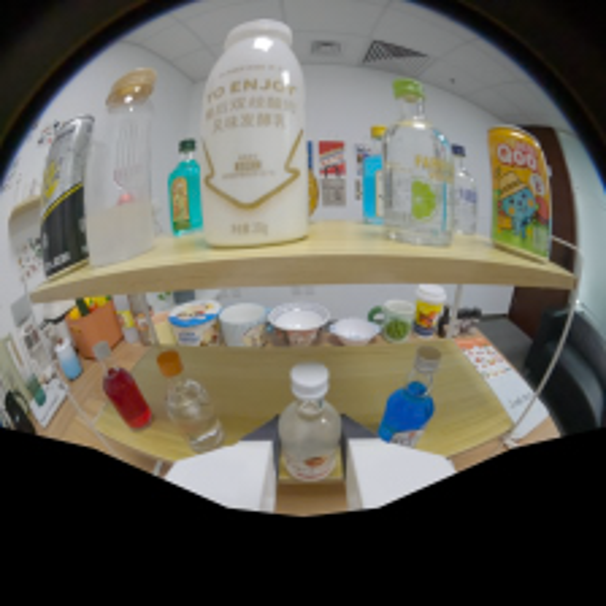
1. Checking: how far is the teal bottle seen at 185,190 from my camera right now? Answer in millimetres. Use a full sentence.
From the viewpoint of this photo, the teal bottle seen at 185,190 is 179 mm away.
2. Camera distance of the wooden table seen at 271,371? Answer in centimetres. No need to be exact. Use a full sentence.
In camera coordinates, the wooden table seen at 271,371 has a depth of 28 cm.
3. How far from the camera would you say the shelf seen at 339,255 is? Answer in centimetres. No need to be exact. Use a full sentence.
In camera coordinates, the shelf seen at 339,255 has a depth of 8 cm.
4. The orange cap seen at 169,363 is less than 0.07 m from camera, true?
no
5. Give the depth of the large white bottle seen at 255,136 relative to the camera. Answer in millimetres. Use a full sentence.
In camera coordinates, the large white bottle seen at 255,136 has a depth of 74 mm.
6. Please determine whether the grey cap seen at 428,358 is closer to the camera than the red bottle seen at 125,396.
yes
